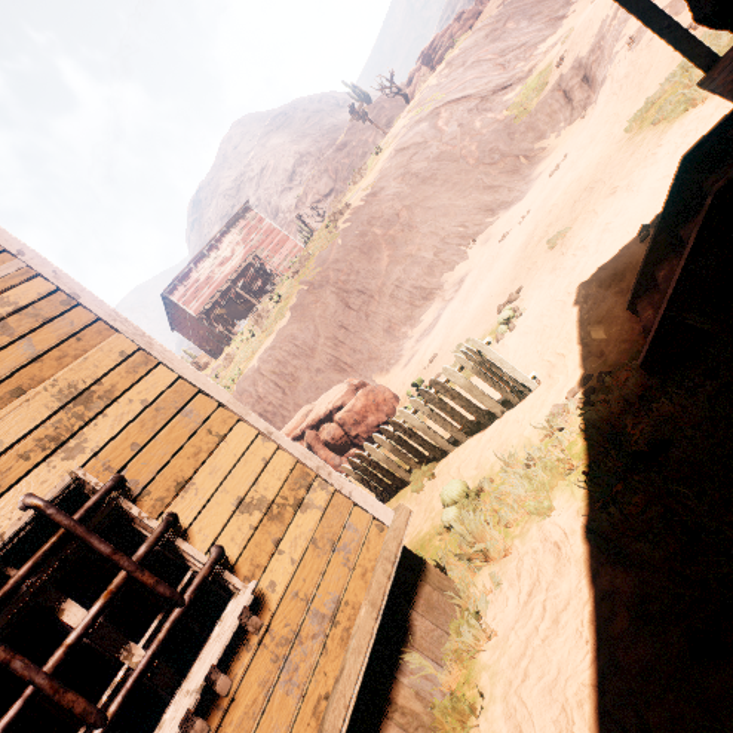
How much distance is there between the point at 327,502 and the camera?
13.5ft

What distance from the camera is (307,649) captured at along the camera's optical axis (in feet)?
10.7

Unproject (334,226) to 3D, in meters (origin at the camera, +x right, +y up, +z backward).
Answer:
(-1.60, 6.57, -22.45)

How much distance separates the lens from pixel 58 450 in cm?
317

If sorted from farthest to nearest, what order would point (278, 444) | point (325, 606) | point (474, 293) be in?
point (474, 293), point (278, 444), point (325, 606)

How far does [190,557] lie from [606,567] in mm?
2867

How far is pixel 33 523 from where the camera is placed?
112 inches

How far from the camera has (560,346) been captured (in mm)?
6401

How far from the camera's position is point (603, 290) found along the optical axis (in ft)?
20.9

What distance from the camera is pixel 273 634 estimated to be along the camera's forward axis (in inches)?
126

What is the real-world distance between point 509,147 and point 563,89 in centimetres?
250

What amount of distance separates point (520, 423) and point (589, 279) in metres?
2.51

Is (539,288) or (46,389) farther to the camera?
(539,288)

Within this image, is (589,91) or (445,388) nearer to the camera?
(445,388)

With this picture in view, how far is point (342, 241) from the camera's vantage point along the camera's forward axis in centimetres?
2109

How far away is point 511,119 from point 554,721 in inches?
860

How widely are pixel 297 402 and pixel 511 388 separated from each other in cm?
1262

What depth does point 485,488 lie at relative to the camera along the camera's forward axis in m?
5.44

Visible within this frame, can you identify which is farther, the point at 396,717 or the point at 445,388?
the point at 445,388

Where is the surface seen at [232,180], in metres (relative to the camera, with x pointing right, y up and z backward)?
(-20.87, 28.46, -72.02)

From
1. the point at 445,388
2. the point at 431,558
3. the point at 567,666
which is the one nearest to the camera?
the point at 567,666

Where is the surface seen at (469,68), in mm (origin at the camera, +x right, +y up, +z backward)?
(5024, 14837, -24598)

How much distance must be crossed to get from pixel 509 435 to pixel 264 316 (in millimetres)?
18543
